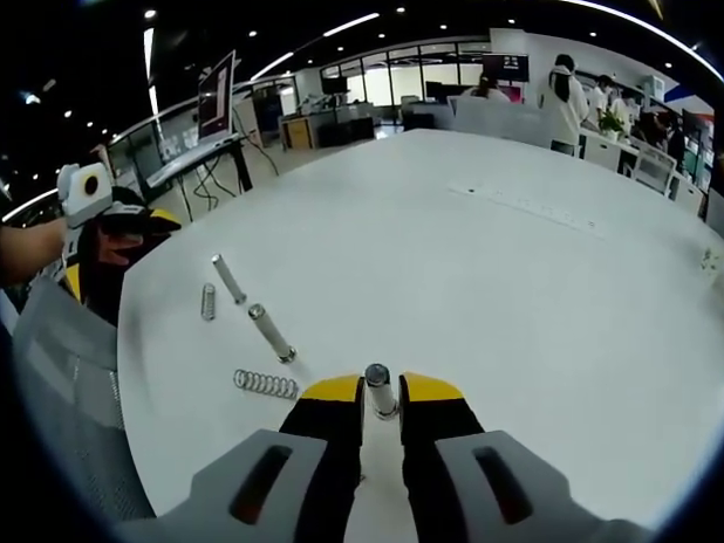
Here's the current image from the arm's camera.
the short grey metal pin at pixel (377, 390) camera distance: 117 millimeters
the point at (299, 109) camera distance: 4466 millimeters
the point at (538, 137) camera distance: 664 millimeters
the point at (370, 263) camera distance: 268 millimeters
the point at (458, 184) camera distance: 416 millimeters
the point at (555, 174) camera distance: 439 millimeters
